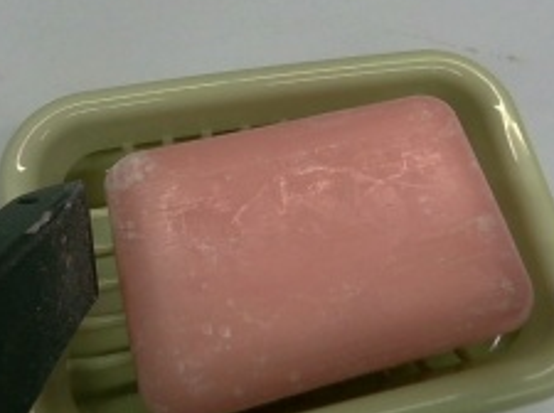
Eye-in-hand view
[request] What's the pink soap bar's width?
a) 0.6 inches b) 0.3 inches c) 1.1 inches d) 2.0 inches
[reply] d) 2.0 inches
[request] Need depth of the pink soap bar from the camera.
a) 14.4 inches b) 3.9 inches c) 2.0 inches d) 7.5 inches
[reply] b) 3.9 inches
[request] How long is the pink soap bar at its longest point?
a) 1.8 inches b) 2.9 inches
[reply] b) 2.9 inches
